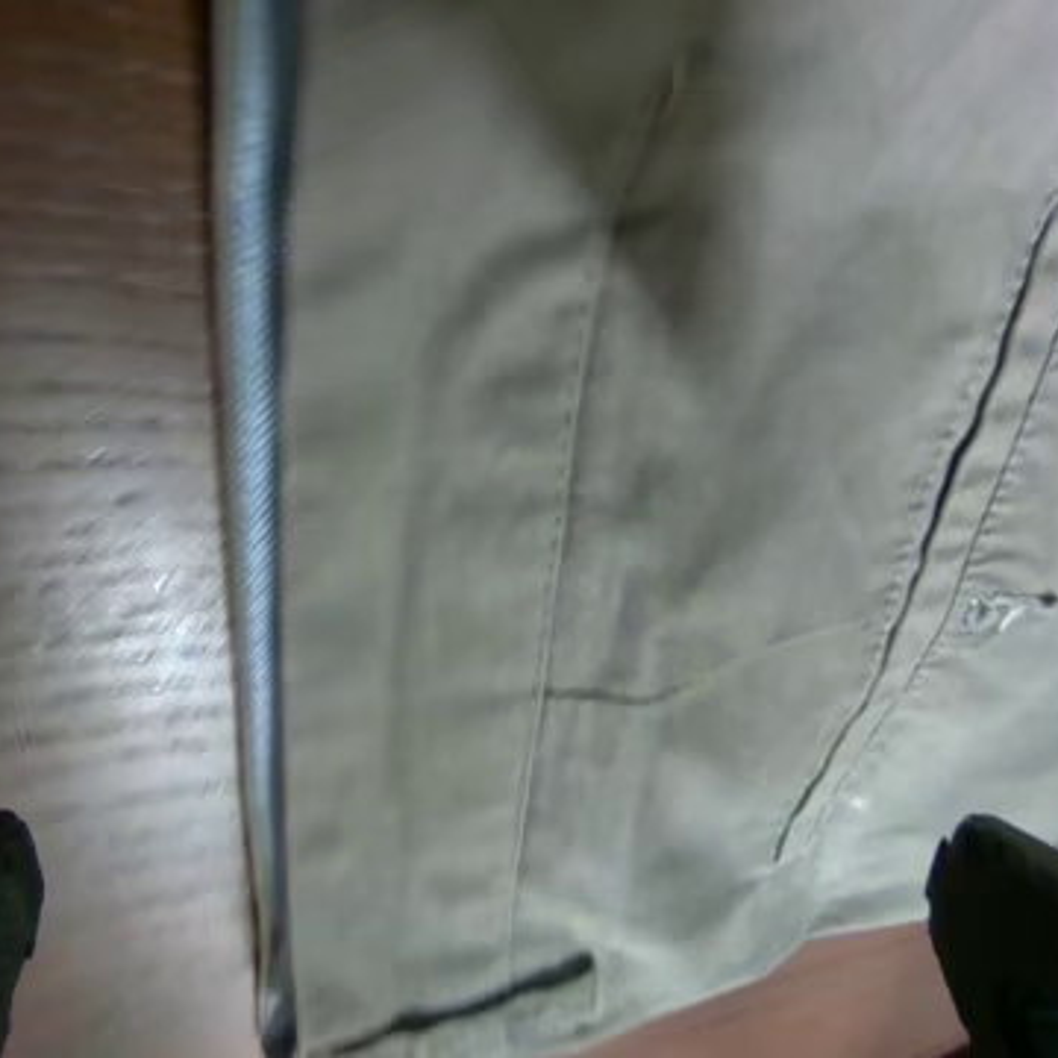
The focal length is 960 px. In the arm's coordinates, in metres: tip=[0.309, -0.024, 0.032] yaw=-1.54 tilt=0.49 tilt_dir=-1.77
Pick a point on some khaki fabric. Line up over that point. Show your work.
Khaki fabric: at (853, 430)
Spot straight below the gripper: (342, 639)
Offset right in the picture: about 0.079 m
Offset up in the picture: about 0.017 m
Picture right, in the arm's axes = (cos(yaw), sin(yaw)) = (cos(-1.54), sin(-1.54)) = (0.031, -1.000)
Picture up, in the arm's axes = (-sin(yaw), cos(yaw)) = (1.000, 0.031)
Move = offset right * picture right + offset up * picture up = 0.079 * (0.031, -1.000) + 0.017 * (1.000, 0.031) = (0.019, -0.078) m
New position = tip + move = (0.309, -0.024) + (0.019, -0.078) = (0.328, -0.102) m
Distance to move = sqrt(0.019^2 + (-0.078)^2) = 0.080 m
Already lined up (within 0.02 m)? 0.080 >= 0.02, so no
